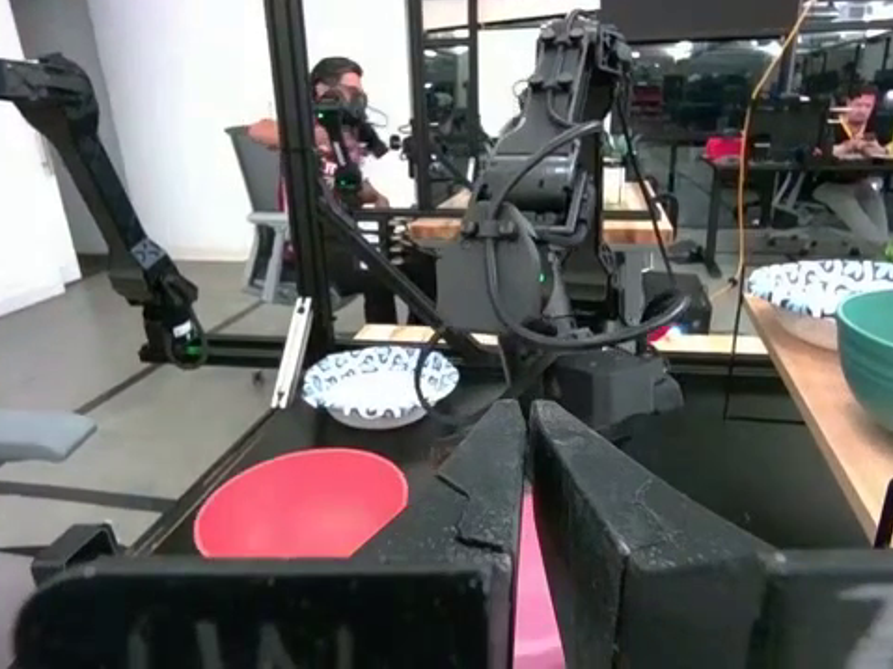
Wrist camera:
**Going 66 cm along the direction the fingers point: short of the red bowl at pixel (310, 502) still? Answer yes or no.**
no

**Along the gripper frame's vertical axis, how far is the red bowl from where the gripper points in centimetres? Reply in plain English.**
25.9 cm down.

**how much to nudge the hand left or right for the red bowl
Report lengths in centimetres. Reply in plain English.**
Roughly 15.3 cm to the left for the red bowl.

